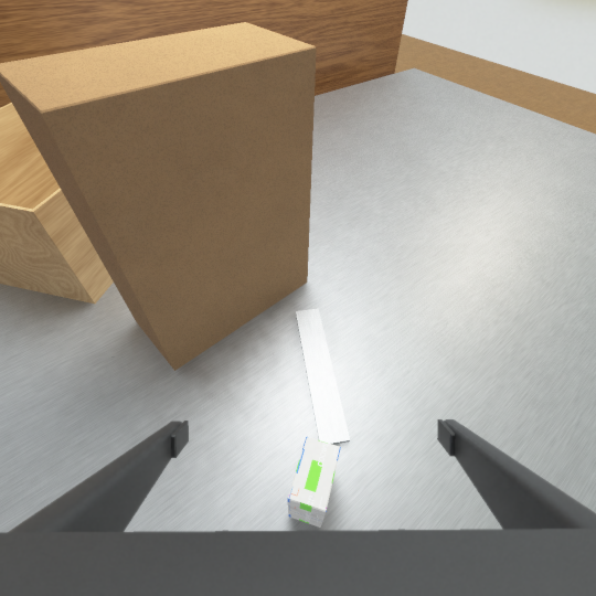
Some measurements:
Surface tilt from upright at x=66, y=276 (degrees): 0
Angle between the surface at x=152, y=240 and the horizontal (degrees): 90
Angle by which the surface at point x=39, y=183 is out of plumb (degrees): 0
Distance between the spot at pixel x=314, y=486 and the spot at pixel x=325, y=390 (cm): 11.7
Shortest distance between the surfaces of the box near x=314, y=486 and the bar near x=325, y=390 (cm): 1.7
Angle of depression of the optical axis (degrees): 49
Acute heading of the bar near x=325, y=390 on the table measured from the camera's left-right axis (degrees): 81
